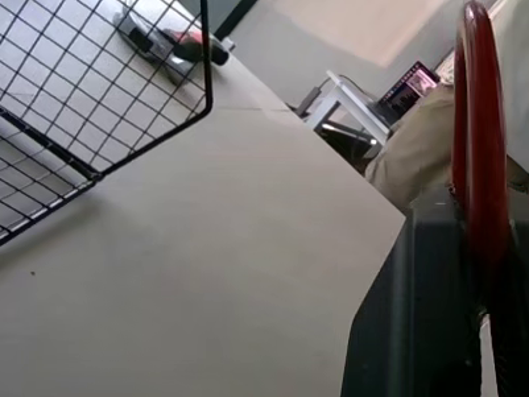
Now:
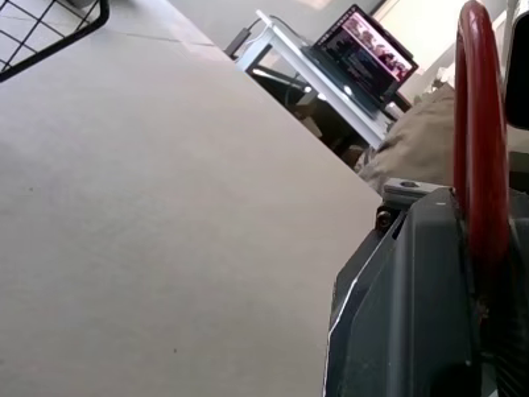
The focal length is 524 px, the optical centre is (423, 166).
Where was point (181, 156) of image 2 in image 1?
[261, 220]
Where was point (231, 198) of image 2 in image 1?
[304, 259]
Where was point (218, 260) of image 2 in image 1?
[292, 318]
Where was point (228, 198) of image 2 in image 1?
[302, 259]
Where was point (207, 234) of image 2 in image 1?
[283, 293]
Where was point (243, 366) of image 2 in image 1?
out of view
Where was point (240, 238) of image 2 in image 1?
[312, 297]
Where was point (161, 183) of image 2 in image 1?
[245, 246]
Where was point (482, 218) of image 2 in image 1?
on the gripper
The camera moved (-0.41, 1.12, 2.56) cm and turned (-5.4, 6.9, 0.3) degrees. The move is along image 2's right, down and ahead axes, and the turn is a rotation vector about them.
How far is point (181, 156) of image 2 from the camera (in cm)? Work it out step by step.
Match in image 1: (261, 220)
Lens distortion: small
Without the rotation = (261, 220) rotated by (5.4, -6.9, -0.3) degrees = (190, 173)
Disparity in y = 173 - 156 = 17 px
Pixels from centre = 173 - 166 = 7 px
Depth = (focal length * move down - pixels from centre * move ahead) / disparity = (524 * 1.12 - 7 * 2.56) / 17 = (586.88 - 17.92) / 17 = 568.96 / 17 = 33.5 cm
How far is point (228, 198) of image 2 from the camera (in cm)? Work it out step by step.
Match in image 1: (302, 259)
Lens distortion: small
Without the rotation = (302, 259) rotated by (5.4, -6.9, -0.3) degrees = (236, 212)
Disparity in y = 212 - 198 = 14 px
Pixels from centre = 212 - 166 = 46 px
Depth = (focal length * move down - pixels from centre * move ahead) / disparity = (524 * 1.12 - 46 * 2.56) / 14 = (586.88 - 117.76) / 14 = 469.12 / 14 = 33.5 cm
